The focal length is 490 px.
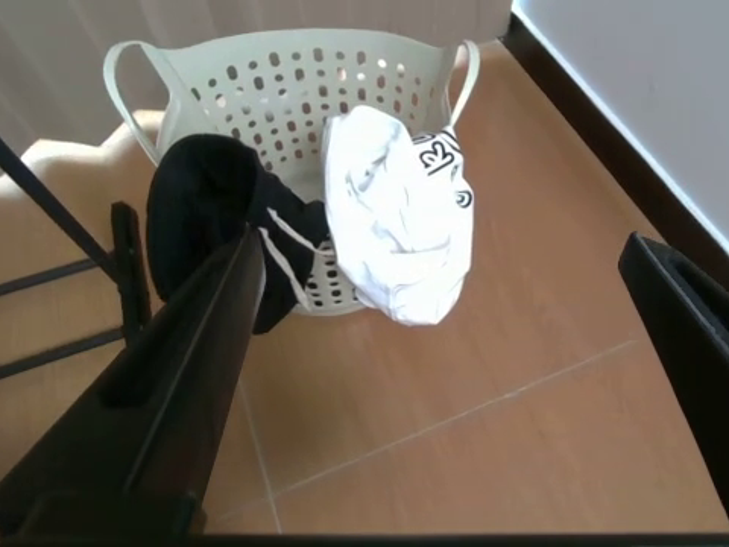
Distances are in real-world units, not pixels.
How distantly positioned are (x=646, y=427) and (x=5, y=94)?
1293 millimetres

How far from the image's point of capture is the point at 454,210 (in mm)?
576

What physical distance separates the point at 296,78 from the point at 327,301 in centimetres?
37.9

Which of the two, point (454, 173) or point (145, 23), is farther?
point (145, 23)

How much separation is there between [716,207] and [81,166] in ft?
4.10

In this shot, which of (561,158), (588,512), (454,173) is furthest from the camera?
(561,158)

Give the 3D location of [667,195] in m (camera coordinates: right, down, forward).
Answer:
(0.580, -0.150, 0.894)

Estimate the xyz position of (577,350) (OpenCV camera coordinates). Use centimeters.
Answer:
(36.5, 13.0, 81.4)

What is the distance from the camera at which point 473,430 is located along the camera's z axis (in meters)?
0.76

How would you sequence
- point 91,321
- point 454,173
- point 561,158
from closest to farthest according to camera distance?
1. point 454,173
2. point 91,321
3. point 561,158

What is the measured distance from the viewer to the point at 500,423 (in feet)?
2.49

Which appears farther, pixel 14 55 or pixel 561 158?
pixel 561 158

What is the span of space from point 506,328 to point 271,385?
15.99 inches

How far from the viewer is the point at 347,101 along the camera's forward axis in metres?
0.87

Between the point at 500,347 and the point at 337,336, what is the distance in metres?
0.28

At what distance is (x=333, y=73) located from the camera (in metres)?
0.83

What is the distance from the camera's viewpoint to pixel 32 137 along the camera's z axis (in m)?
1.09

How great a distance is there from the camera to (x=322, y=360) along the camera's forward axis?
32.74 inches

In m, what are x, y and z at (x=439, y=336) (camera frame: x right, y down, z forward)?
(0.131, 0.107, 0.841)

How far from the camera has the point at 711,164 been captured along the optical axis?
79.0 centimetres

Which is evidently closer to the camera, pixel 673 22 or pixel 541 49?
pixel 673 22

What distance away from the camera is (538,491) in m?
0.70

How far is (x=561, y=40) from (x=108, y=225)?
40.41 inches
